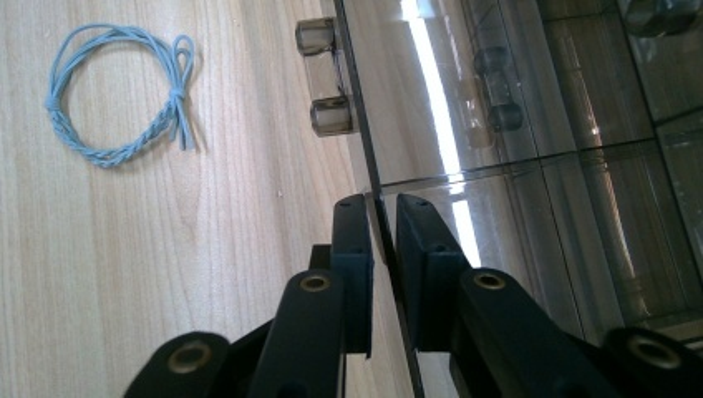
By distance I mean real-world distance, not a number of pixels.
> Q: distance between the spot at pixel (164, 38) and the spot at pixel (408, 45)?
~11.0 cm
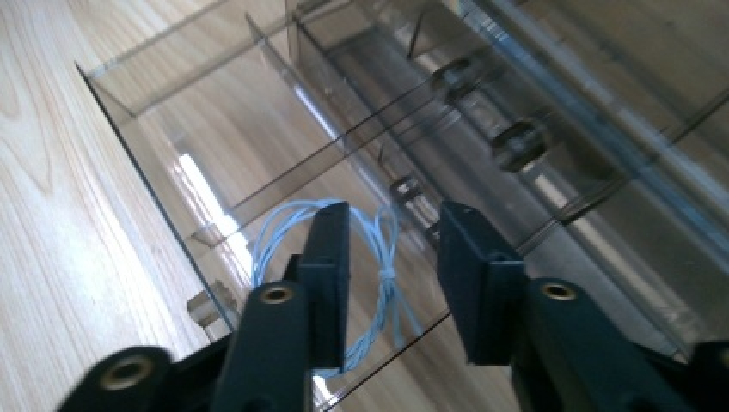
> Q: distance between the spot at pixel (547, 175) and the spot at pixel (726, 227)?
~3.8 cm
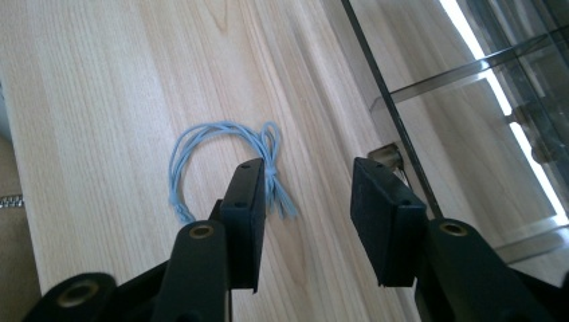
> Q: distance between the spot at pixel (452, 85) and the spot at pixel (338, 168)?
~7.9 cm
